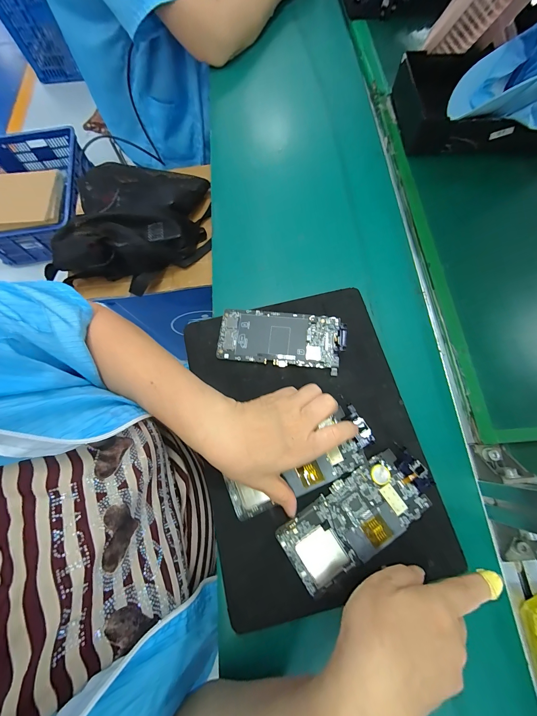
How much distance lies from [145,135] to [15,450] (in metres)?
0.962

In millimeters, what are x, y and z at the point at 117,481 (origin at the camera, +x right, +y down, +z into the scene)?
(-123, 101, 230)

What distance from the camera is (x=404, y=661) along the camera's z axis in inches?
7.56

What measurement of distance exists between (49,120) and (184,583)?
2709 millimetres

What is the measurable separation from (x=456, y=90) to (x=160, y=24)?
56.3 cm

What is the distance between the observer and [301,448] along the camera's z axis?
27.0 centimetres

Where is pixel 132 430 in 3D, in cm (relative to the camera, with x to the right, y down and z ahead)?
(-12.5, 6.6, 25.6)

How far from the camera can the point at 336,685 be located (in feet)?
0.625

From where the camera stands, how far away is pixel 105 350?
0.965ft

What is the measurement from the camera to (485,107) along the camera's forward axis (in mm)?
390

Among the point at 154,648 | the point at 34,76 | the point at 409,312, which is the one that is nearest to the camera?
the point at 154,648

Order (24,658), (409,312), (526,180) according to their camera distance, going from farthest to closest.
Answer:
1. (409,312)
2. (526,180)
3. (24,658)

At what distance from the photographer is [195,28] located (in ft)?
1.816

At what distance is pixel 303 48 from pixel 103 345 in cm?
75.0

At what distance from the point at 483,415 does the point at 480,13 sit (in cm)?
62.0

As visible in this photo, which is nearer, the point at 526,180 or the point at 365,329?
the point at 365,329

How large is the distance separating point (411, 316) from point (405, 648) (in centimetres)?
58.9

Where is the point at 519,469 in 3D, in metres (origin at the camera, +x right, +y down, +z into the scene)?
(0.268, 0.119, 0.300)

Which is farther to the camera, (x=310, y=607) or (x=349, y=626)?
(x=310, y=607)

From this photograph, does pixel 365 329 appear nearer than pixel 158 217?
Yes

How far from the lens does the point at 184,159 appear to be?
0.830 m

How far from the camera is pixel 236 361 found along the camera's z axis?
36.6 centimetres

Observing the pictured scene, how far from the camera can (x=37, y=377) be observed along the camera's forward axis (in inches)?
8.67
